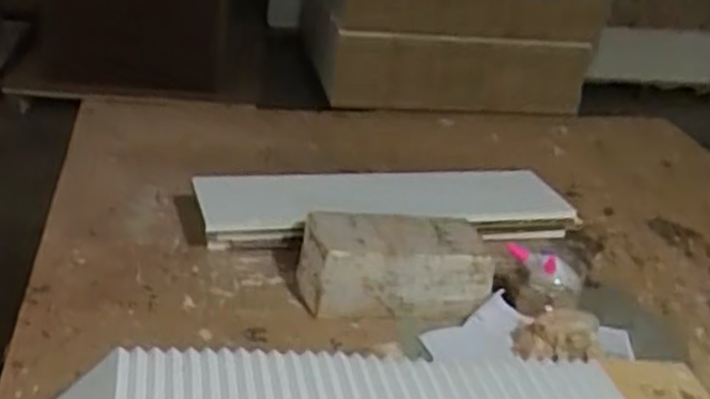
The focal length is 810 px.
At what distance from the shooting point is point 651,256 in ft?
4.040

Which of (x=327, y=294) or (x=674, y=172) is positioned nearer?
(x=327, y=294)

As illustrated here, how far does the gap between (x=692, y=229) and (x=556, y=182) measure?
0.228m

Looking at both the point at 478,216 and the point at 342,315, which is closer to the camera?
the point at 342,315

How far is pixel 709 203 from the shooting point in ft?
4.619

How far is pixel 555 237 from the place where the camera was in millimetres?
1263

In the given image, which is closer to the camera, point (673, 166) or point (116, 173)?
point (116, 173)

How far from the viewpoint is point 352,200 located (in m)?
1.169

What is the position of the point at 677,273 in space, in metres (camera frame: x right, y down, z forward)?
(0.450, 0.104, 1.195)

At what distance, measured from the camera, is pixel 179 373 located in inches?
26.88

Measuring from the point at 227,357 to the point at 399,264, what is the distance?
0.313 metres

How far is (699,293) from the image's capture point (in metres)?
1.156

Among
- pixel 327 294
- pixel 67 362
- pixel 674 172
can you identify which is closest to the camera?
pixel 67 362

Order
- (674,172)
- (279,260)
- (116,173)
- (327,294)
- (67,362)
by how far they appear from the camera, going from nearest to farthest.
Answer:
(67,362) < (327,294) < (279,260) < (116,173) < (674,172)

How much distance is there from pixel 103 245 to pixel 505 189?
0.614 m

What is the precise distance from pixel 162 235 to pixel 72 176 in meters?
0.206

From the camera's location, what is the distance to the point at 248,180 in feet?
3.886

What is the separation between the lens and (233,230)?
1092mm

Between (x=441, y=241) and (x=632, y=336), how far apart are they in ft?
0.951

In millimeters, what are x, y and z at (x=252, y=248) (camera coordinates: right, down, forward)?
(-142, 68, 1110)

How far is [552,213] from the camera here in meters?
1.210

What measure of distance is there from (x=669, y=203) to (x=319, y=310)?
2.217 ft

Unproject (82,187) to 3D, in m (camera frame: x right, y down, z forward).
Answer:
(-0.412, -0.018, 1.186)
